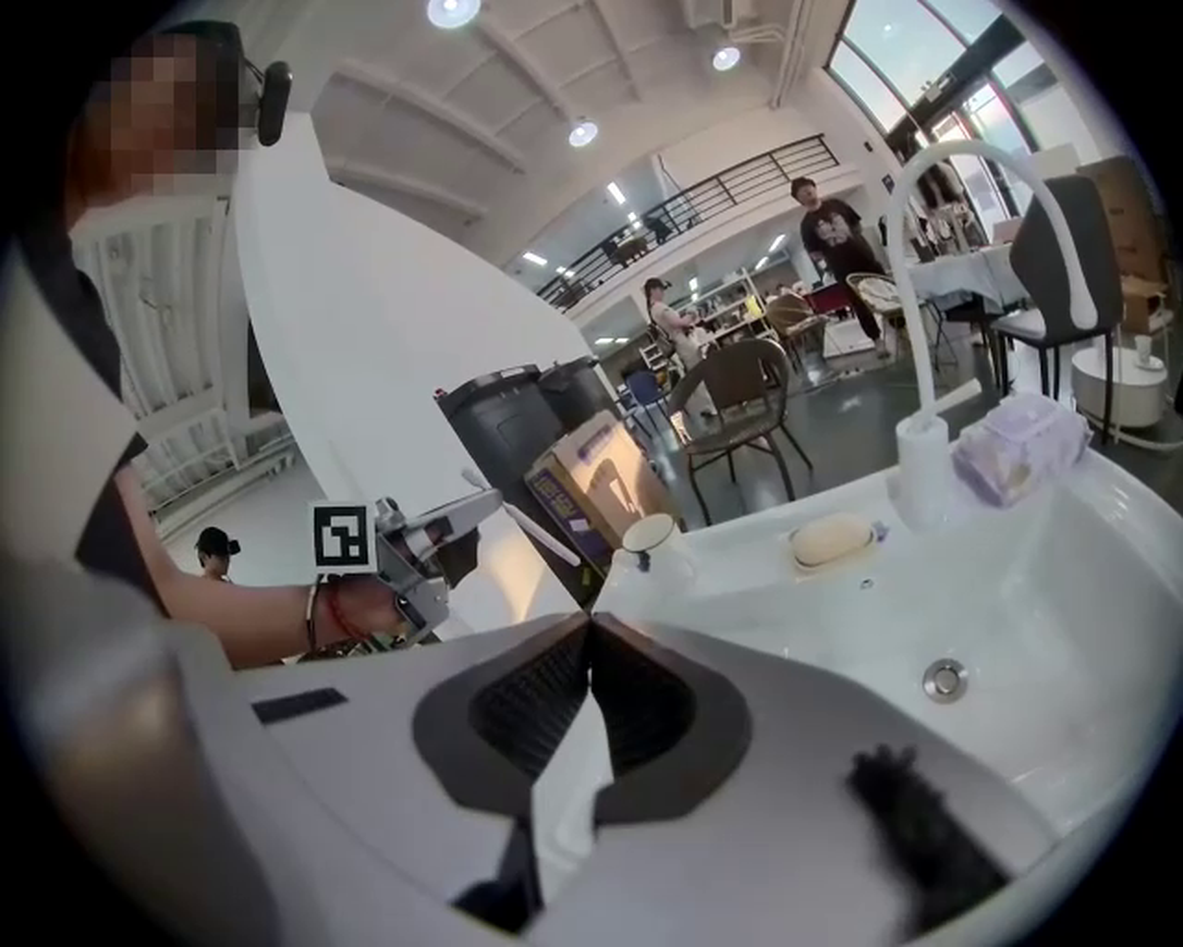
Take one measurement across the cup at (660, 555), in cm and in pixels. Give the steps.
True size ≈ 6.4 cm
Opposite edges: (638, 567), (684, 543)
Size in the image = √((684 − 638)² + (567 − 543)²) = 52 px
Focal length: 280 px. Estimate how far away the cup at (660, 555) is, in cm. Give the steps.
Distance = focal length × true size ÷ size in the image = 280 × 6.4 ÷ 52 = 34.5 cm
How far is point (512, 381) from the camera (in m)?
1.033
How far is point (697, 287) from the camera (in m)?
5.234
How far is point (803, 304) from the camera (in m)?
2.086
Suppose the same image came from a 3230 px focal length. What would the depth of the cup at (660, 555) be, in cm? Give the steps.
Distance = focal length × true size ÷ size in the image = 3230 × 6.4 ÷ 52 = 397.5 cm
